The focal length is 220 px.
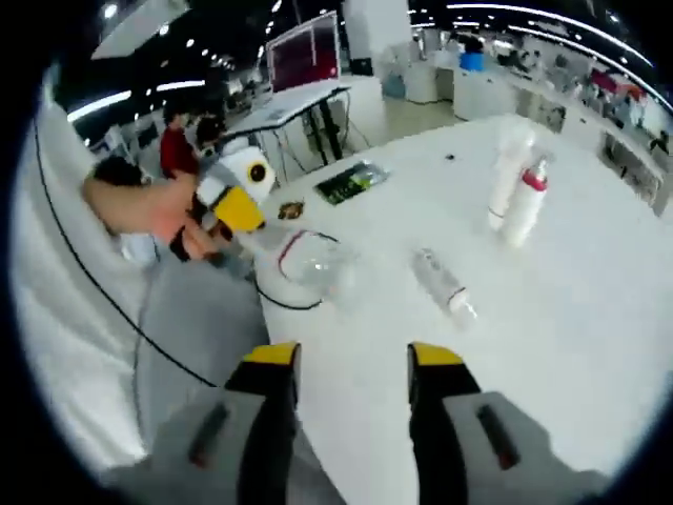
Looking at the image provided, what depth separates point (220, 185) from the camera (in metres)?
0.20

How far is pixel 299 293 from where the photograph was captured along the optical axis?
330mm

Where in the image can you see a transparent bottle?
(443, 281)

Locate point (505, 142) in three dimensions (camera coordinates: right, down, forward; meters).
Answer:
(0.206, -0.140, 0.217)

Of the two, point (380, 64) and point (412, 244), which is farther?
point (380, 64)

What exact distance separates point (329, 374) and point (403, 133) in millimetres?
2693

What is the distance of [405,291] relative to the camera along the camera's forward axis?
0.29 m

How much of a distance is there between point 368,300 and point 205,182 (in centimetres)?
25.1

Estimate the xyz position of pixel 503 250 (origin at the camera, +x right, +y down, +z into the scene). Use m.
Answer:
(0.239, 0.006, 0.288)

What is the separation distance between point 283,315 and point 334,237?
0.16 m

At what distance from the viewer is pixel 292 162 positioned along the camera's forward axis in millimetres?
1865

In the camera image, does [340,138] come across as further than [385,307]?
Yes

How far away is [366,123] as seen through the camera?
1.91 metres

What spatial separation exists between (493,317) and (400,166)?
39.0 centimetres

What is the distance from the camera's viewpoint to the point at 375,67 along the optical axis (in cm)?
325.0

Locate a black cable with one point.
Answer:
(158, 347)

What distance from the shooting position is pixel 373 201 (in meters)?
0.43

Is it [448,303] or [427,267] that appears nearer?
[448,303]

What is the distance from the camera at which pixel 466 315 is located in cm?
24.5
